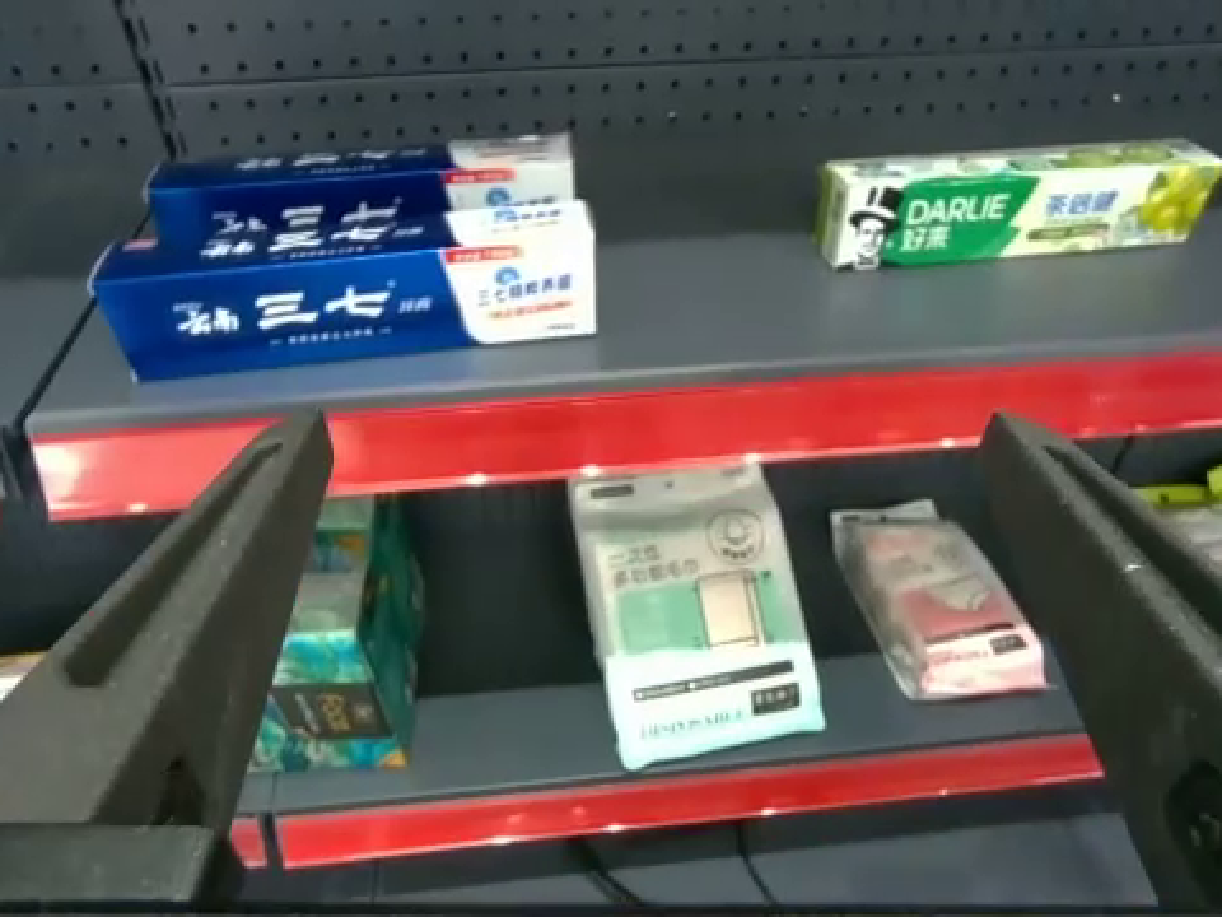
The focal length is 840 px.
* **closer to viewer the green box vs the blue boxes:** the blue boxes
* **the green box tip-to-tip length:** 0.227 metres
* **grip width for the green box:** 0.061 metres
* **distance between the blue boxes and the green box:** 0.368 metres
